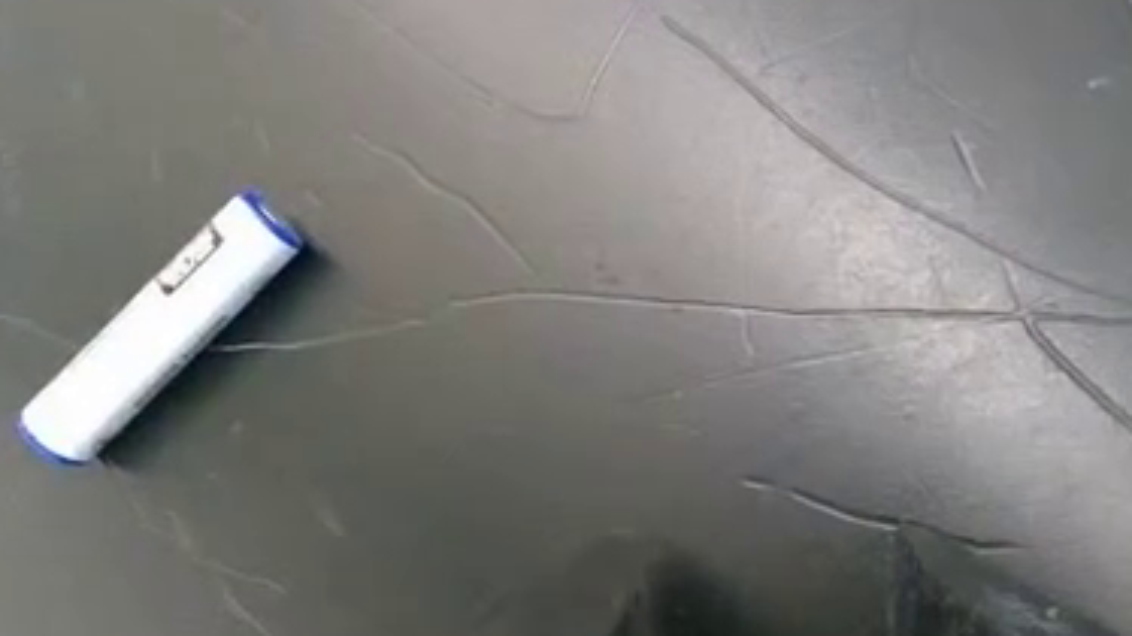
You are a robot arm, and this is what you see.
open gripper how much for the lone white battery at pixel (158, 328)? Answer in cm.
1.1 cm
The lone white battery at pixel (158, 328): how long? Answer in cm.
4.3 cm
